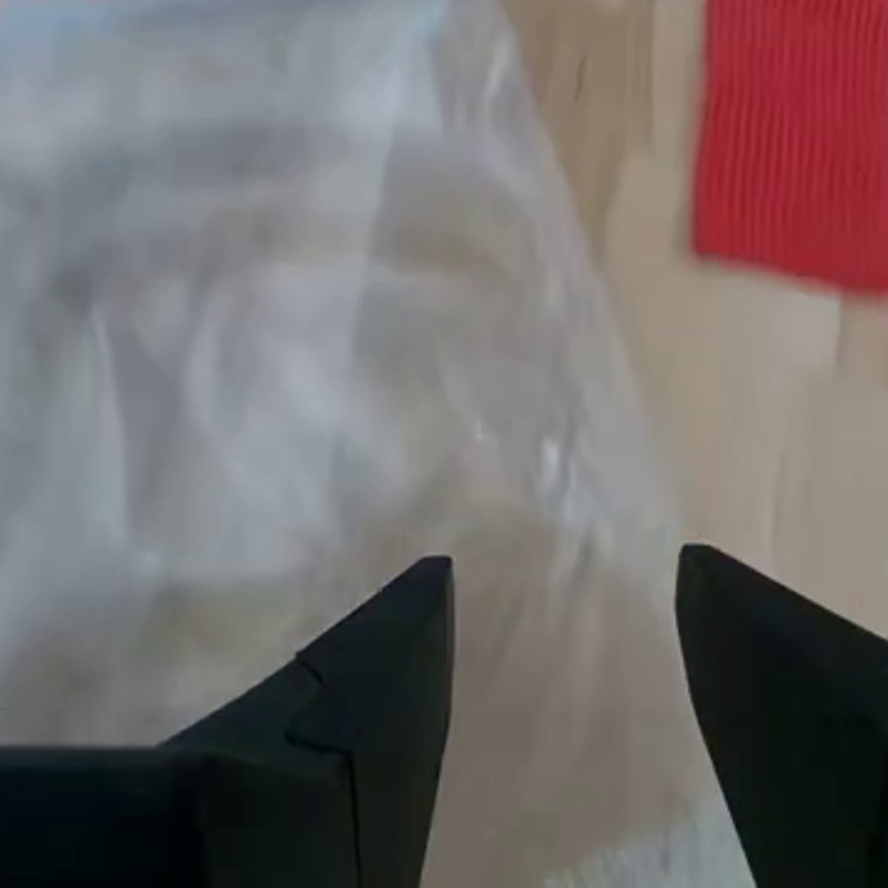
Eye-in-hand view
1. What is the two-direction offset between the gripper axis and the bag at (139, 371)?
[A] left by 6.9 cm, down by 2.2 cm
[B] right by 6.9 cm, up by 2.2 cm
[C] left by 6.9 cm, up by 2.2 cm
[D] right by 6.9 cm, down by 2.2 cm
C
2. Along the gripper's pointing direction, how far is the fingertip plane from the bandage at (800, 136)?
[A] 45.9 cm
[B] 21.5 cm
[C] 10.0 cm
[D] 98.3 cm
C
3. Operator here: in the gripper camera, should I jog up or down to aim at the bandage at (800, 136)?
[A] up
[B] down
A
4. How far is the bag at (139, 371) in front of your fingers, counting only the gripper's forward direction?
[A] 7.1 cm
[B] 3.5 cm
B
